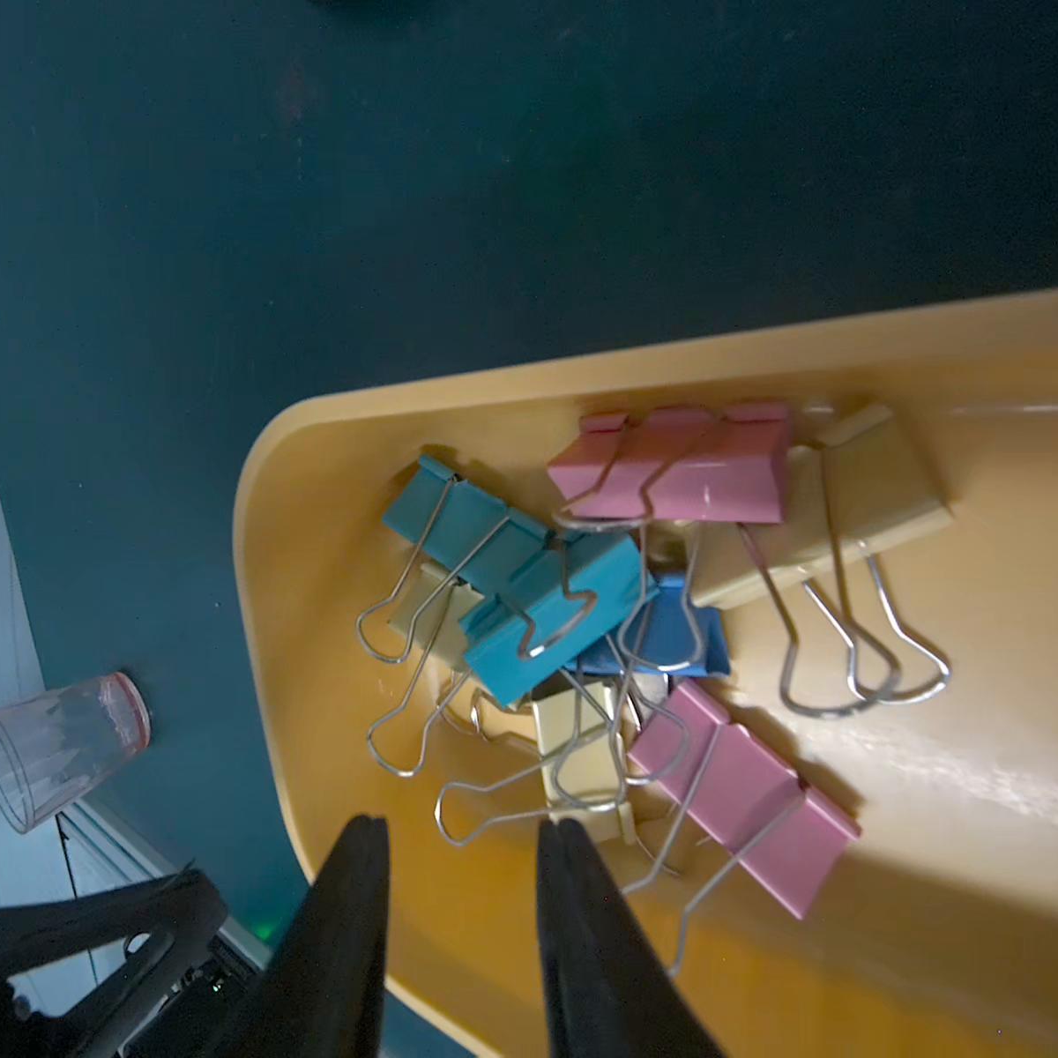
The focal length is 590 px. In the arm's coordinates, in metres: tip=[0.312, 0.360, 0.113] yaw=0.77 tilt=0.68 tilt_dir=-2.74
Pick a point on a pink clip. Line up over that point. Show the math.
Pink clip: at (722, 453)
Going straight down, the gripper lands at: (637, 658)
Error right in the picture ≈ 0.018 m
Error up in the picture ≈ 0.054 m
Picture right, in the arm's axes = (cos(yaw), sin(yaw)) = (cos(0.77), sin(0.77)) = (0.718, 0.696)
Picture up, in the arm's axes = (-sin(yaw), cos(yaw)) = (-0.696, 0.718)
Move = error right · picture right + error up · picture up = 0.018 · (0.718, 0.696) + 0.054 · (-0.696, 0.718) = (-0.025, 0.051) m
New position = tip + move = (0.312, 0.360) + (-0.025, 0.051) = (0.287, 0.411) m
Distance to move = √((-0.025)² + 0.051²) = 0.057 m
Already lined up (within 0.02 m)? 0.057 ≥ 0.02, so no
